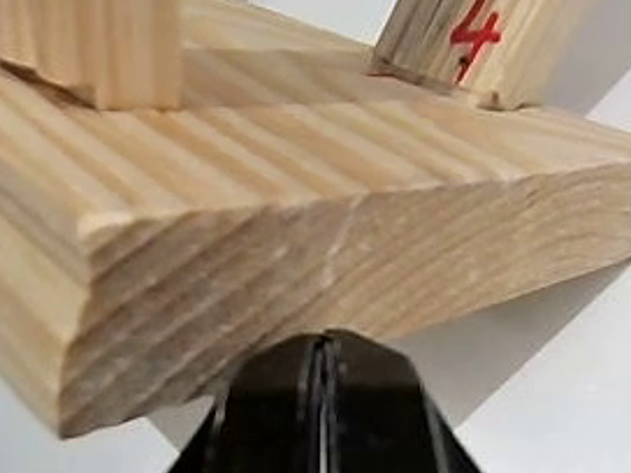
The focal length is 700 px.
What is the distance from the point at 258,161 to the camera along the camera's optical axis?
0.100 metres

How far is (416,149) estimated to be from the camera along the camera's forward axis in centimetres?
12.2

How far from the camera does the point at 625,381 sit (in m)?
0.151

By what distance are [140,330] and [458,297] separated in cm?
6.2

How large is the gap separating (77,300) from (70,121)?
3.2cm

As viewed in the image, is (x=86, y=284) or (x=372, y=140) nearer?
(x=86, y=284)

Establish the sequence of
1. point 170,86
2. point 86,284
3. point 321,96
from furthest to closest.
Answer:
point 321,96
point 170,86
point 86,284

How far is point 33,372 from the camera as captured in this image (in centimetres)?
8.2

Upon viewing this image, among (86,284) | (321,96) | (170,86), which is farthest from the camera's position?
(321,96)

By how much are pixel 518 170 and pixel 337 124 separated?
0.107 feet

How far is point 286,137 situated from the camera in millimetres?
113

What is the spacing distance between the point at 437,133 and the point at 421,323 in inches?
1.45

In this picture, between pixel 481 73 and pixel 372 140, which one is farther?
pixel 481 73

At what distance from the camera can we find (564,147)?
0.144 m

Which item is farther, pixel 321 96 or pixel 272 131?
pixel 321 96

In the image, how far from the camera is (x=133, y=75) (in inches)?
4.13

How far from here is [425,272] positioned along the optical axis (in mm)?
115

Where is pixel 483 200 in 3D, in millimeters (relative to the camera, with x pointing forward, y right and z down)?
(117, 28, -6)

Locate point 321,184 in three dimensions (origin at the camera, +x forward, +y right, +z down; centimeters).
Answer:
(9.7, 0.1, -0.7)

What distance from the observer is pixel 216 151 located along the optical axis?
3.90 inches

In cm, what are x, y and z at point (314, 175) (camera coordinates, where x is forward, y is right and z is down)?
(10.0, 0.0, -0.8)

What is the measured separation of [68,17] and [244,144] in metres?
0.029
